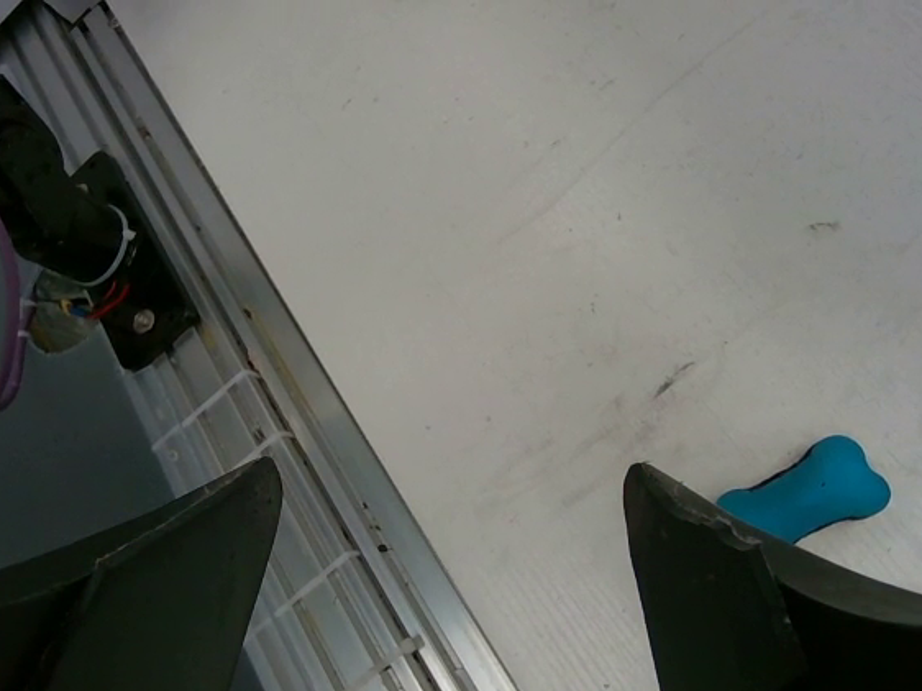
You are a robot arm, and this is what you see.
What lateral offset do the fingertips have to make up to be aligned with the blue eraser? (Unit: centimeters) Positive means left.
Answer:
-16.7
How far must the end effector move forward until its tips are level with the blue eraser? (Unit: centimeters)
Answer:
7.4
